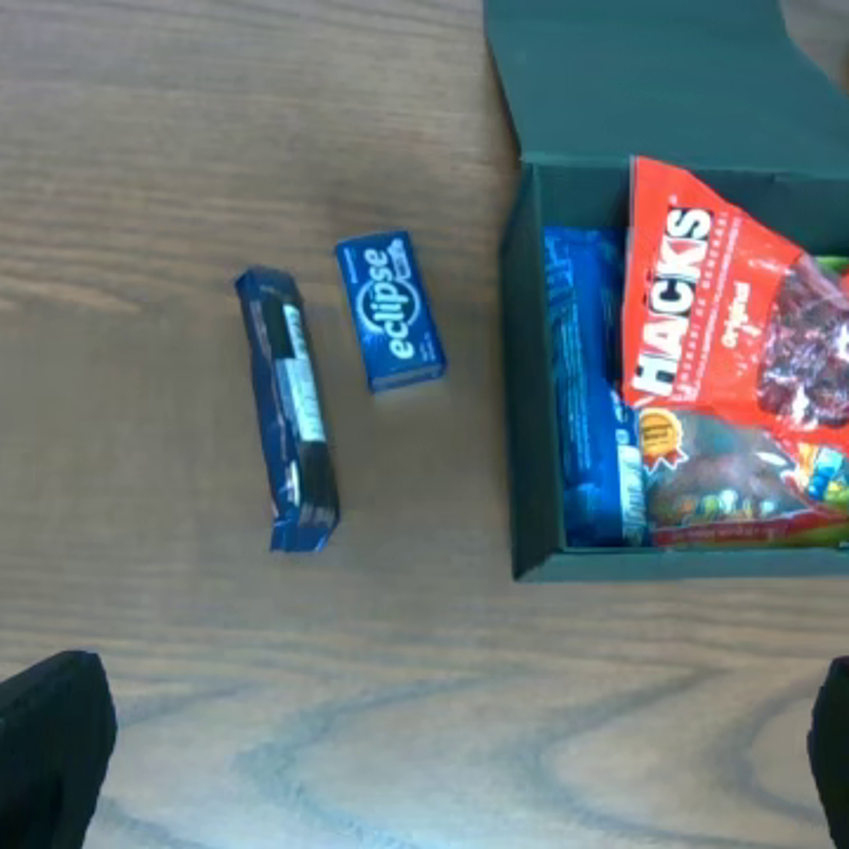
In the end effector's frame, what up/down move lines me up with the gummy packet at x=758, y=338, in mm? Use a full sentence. In the gripper's own frame, the vertical correction needed to align with the gummy packet at x=758, y=338 is 45 mm down.
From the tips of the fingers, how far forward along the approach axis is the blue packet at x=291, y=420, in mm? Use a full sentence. In the gripper's forward direction, the gap from the tips to the blue packet at x=291, y=420 measures 243 mm.
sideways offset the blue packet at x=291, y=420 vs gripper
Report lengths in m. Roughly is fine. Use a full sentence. The horizontal offset in the image from the tool tip to the blue packet at x=291, y=420 is 0.07 m left.
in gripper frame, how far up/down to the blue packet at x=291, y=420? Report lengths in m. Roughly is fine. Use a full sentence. The TCP, moving up or down in the gripper's own frame to center on the blue packet at x=291, y=420, needs to go 0.08 m down.
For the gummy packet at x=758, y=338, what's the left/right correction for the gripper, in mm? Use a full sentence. The left/right displacement of the gummy packet at x=758, y=338 relative to the tool tip is 137 mm right.
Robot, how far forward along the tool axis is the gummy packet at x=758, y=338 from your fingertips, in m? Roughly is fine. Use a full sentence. The remaining forward travel before the fingers are even with the gummy packet at x=758, y=338 is 0.26 m.
